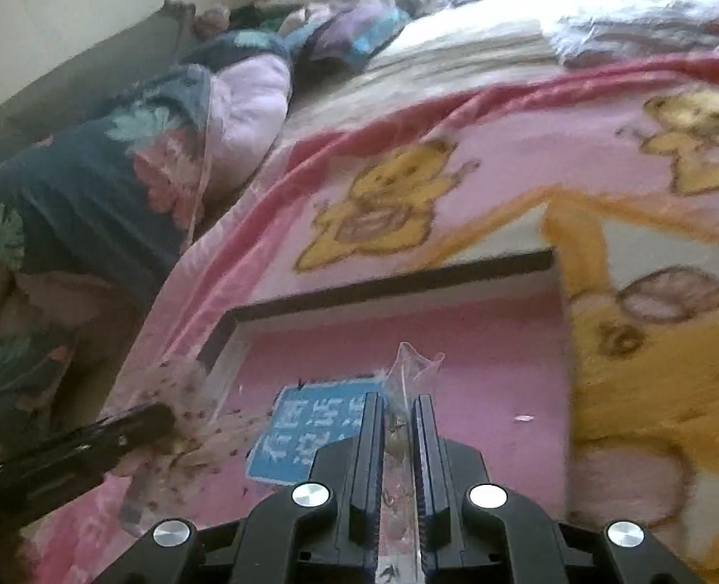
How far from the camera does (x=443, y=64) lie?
84.6 centimetres

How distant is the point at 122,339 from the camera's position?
628 mm

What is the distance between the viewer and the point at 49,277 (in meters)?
0.515

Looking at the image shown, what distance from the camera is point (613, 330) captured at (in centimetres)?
24.6

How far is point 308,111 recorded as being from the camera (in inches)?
40.31

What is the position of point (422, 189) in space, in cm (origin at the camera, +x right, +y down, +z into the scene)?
(6.8, -11.2, 47.7)

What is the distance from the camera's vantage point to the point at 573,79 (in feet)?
1.590

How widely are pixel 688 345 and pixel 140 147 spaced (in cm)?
64.1

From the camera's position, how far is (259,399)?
360 millimetres

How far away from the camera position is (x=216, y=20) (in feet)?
5.706

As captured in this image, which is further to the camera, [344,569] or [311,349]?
[311,349]

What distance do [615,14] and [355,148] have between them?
0.594 meters

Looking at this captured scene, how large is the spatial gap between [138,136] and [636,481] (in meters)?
0.662

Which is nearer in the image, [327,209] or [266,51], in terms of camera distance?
[327,209]

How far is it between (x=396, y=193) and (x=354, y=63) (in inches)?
31.67

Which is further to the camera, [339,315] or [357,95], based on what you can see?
[357,95]

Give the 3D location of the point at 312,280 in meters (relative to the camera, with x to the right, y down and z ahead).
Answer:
(-0.048, -0.011, 0.449)

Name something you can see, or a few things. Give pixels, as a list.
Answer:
- small clear plastic bag (412,372)
